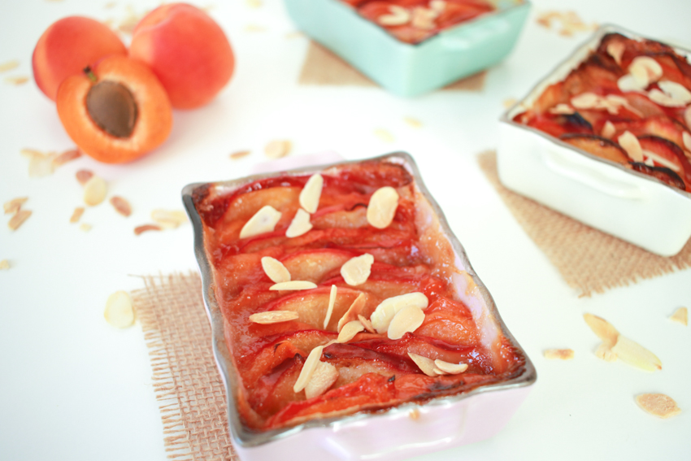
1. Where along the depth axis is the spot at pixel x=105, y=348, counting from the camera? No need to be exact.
about 27 centimeters
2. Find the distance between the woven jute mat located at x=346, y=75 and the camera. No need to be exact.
about 40 centimeters
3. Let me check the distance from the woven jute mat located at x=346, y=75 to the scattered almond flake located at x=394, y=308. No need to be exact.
about 18 centimeters
